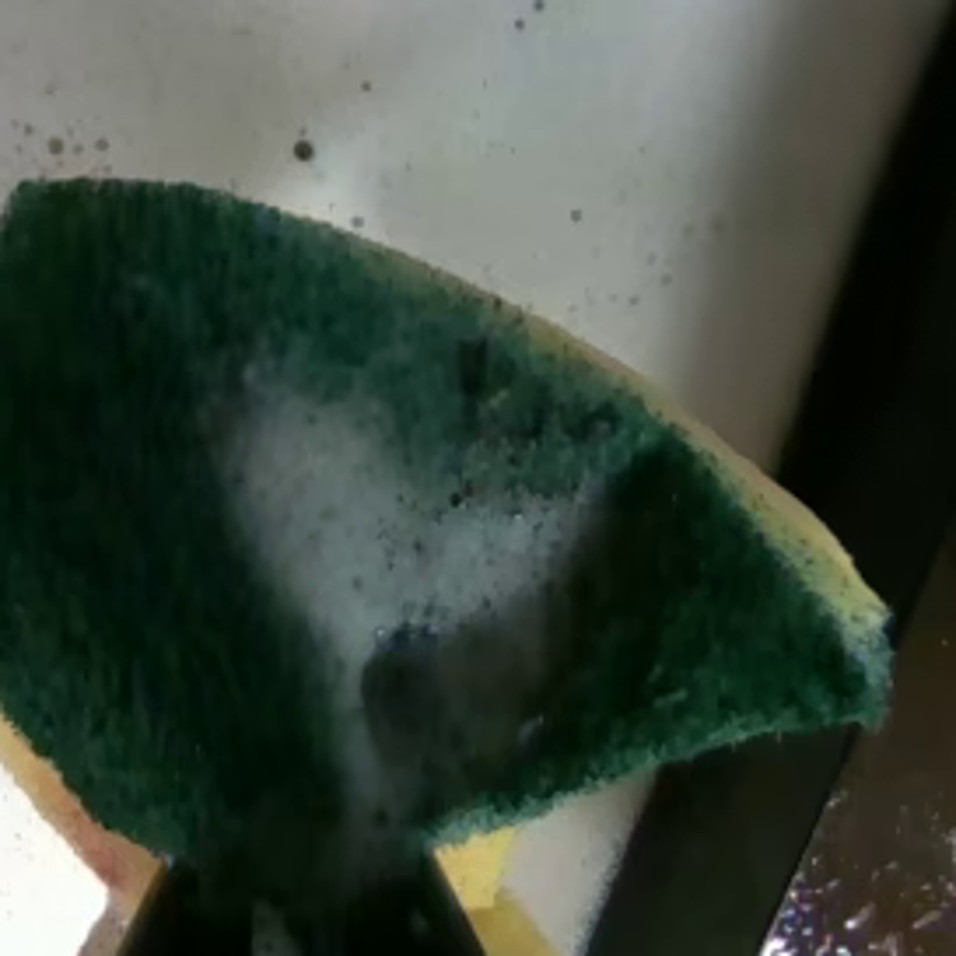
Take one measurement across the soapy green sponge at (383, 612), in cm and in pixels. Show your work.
Physical size: about 4.5 cm
Opposite edges: (284, 892), (496, 298)
Size in pixels = sqrt((496 - 284)^2 + (892 - 298)^2) = 631 px
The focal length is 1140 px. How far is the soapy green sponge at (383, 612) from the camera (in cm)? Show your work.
Distance = focal length * physical size / size in pixels = 1140 * 4.5 / 631 = 8.1 cm
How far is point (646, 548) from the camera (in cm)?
8.5
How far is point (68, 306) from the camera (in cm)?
8.5
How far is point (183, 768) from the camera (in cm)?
8.1
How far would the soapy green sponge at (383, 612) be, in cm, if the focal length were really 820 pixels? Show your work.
Distance = focal length * physical size / size in pixels = 820 * 4.5 / 631 = 5.8 cm
